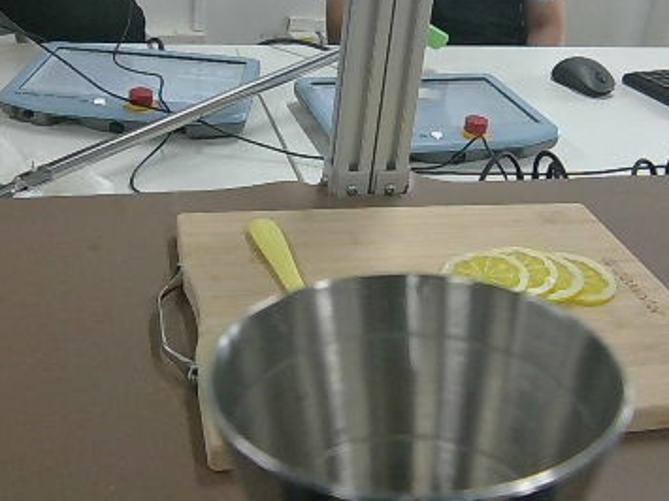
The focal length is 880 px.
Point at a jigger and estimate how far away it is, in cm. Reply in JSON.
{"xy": [417, 426], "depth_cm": 13.7}
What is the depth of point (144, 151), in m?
0.99
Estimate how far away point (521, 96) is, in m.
1.18
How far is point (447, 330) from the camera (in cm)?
13.3
